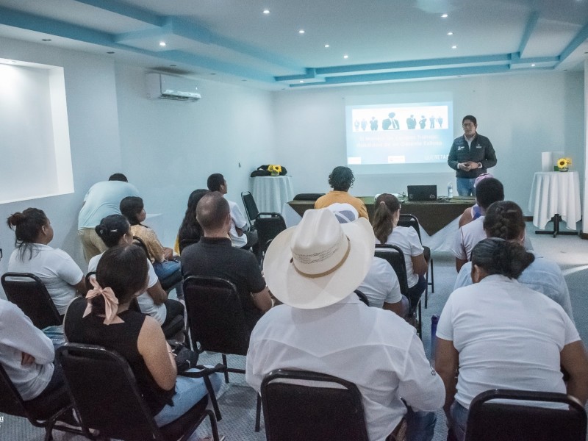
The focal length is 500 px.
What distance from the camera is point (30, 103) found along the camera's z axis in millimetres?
4984

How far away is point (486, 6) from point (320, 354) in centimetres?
450

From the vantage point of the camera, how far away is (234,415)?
2.72 m

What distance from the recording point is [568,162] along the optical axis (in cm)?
758

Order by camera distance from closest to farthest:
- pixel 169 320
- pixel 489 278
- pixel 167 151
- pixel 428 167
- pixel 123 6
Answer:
pixel 489 278 → pixel 169 320 → pixel 123 6 → pixel 167 151 → pixel 428 167

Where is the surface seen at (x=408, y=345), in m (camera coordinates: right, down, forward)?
(0.32, 0.35, 1.39)

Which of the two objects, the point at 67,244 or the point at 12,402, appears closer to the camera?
the point at 12,402

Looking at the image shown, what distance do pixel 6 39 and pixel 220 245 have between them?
133 inches

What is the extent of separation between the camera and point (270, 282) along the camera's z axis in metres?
1.64

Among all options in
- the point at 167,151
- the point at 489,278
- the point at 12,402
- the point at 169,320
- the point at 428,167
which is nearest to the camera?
the point at 489,278

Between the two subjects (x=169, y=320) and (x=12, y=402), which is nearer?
(x=12, y=402)

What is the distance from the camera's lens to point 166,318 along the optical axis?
2.96 m

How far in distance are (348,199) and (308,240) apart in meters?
2.89

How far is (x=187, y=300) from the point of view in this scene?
103 inches

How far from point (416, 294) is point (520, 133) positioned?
21.9 ft

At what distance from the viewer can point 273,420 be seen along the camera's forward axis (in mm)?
1536

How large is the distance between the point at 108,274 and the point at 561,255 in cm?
597

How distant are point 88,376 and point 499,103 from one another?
880 cm

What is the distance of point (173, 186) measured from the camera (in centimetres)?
712

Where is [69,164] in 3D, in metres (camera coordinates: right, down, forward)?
(-2.32, -0.58, 5.18)

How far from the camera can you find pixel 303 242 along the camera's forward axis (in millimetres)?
1505

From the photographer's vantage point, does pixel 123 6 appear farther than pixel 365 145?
No

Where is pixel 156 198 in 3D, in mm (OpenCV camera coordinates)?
(-1860, -293, 6750)
